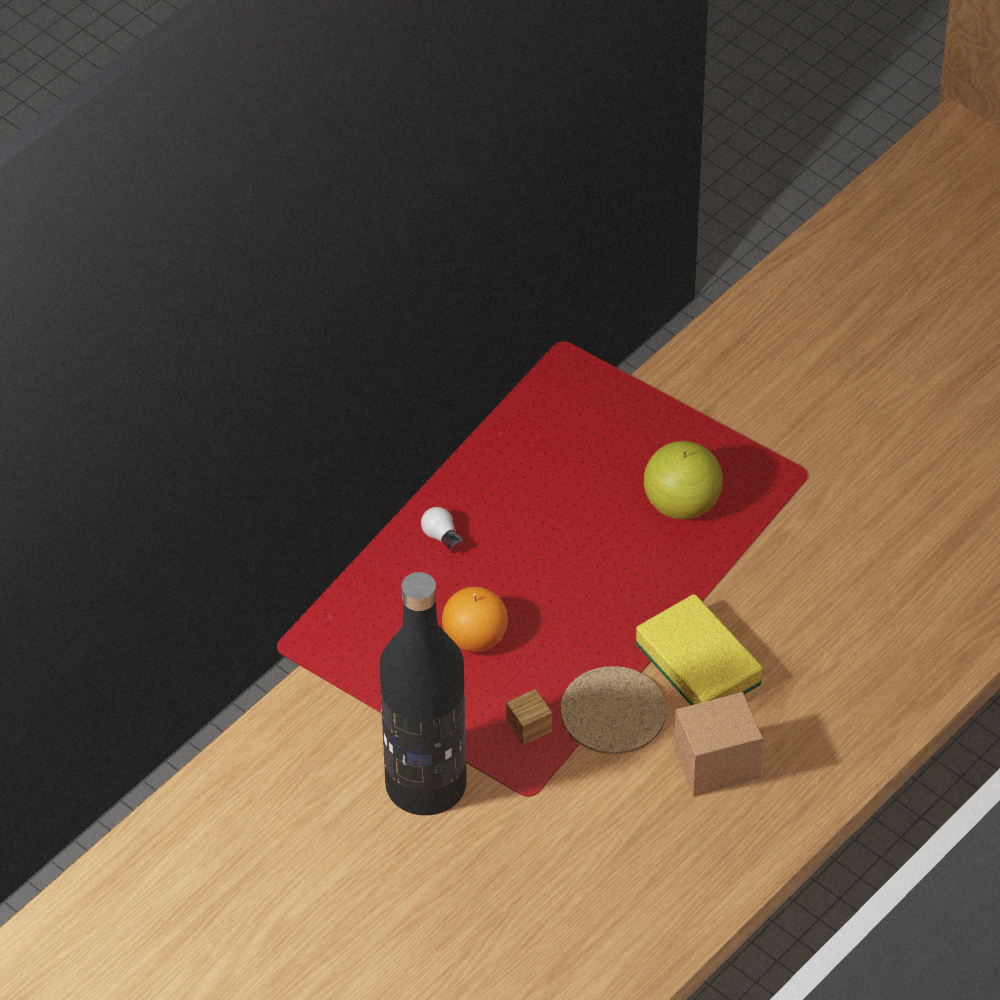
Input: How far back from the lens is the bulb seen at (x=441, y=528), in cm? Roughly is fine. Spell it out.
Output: four hundred one centimetres
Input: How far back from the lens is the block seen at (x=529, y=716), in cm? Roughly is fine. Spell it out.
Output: three hundred eighty-six centimetres
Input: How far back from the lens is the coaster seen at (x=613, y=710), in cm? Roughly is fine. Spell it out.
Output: three hundred eighty-nine centimetres
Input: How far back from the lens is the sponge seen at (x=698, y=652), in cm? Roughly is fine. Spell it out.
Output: three hundred ninety-one centimetres
